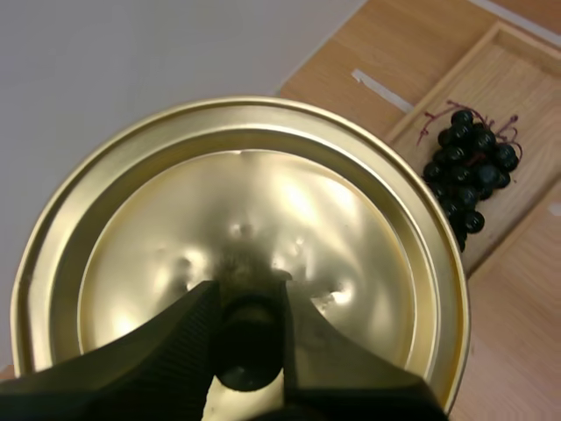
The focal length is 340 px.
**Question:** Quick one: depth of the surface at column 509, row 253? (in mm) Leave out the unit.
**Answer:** 335

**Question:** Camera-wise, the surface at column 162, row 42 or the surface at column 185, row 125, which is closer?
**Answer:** surface at column 185, row 125

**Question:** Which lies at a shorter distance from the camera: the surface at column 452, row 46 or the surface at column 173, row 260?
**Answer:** surface at column 173, row 260

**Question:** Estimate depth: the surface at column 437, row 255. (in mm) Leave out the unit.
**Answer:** 131

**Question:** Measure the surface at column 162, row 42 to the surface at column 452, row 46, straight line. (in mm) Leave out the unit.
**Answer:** 329

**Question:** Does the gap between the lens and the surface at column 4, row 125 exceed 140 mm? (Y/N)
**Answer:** Y

